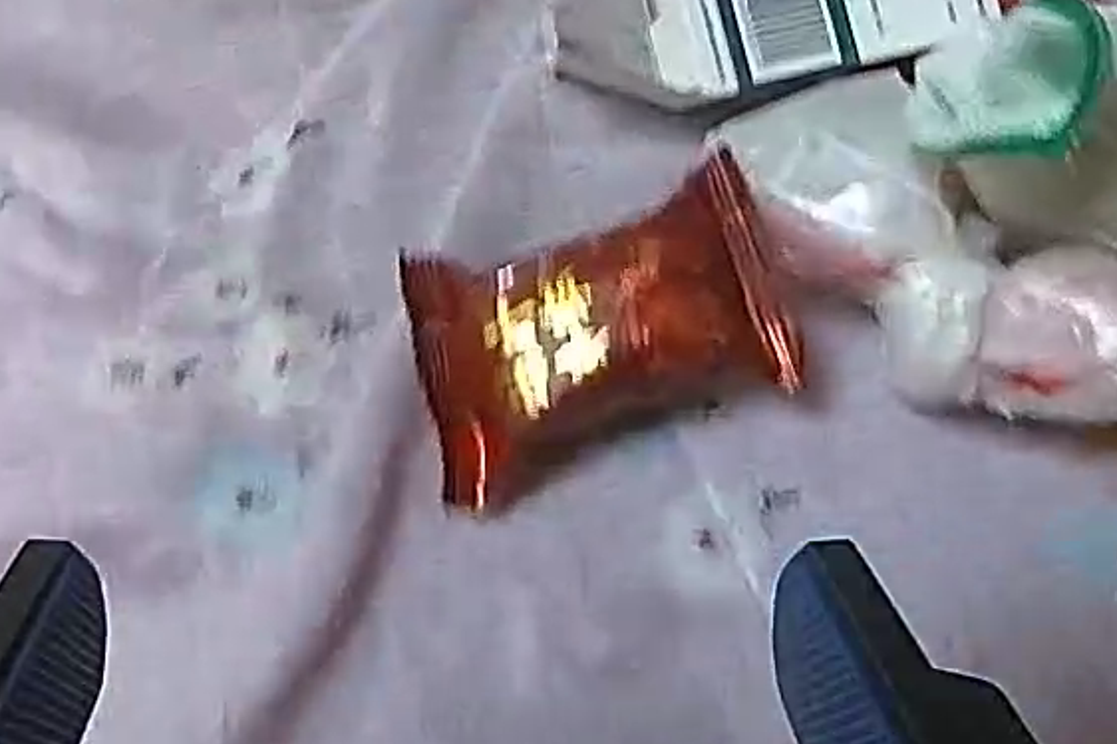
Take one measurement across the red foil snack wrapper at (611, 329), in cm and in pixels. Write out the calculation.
Physical size ≈ 7.2 cm
Edge pixels: (424, 394), (781, 271)
Apparent size = sqrt((781 - 424)^2 + (394 - 271)^2) = 378 px
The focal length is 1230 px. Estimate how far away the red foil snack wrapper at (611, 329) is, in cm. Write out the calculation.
Depth = focal length * physical size / apparent size = 1230 * 7.2 / 378 = 23.4 cm
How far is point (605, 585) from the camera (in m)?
0.220
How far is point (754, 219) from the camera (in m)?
0.232
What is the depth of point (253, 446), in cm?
23.8
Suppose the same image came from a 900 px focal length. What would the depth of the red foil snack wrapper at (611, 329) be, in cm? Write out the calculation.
Depth = focal length * physical size / apparent size = 900 * 7.2 / 378 = 17.1 cm
